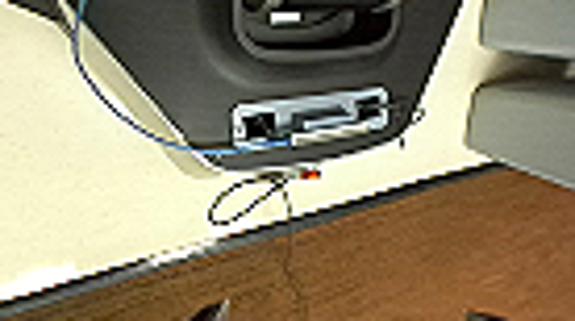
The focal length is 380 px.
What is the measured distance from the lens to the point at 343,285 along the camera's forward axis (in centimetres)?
107.8

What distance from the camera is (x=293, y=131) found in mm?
432

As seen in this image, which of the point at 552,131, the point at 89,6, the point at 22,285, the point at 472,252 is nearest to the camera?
the point at 89,6

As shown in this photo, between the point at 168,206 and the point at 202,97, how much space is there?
1.434ft

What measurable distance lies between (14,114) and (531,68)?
134.2 centimetres

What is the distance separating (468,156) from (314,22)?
882mm

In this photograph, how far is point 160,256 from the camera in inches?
31.69

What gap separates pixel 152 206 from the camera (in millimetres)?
766

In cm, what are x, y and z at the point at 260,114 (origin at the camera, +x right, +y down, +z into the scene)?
(-3.2, -5.4, 44.1)

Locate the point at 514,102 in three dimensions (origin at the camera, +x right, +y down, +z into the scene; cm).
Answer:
(58.5, -15.1, 98.7)

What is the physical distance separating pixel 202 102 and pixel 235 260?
0.575 metres

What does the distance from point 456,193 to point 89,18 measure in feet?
3.660

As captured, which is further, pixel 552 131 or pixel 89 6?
pixel 552 131

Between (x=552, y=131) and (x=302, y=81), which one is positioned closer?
(x=302, y=81)

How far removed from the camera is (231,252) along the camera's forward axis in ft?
2.909

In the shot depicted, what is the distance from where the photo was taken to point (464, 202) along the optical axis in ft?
3.966

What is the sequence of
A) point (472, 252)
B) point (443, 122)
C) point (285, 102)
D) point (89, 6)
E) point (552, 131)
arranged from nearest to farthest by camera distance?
point (89, 6)
point (285, 102)
point (552, 131)
point (443, 122)
point (472, 252)

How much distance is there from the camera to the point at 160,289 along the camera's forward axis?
82.8 cm

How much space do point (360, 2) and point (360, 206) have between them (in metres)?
0.708

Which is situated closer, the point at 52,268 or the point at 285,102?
the point at 285,102

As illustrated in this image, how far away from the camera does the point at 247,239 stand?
0.895m

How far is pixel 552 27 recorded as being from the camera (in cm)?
88.3

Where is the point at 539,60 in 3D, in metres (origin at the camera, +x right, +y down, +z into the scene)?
(0.778, -0.310, 1.183)
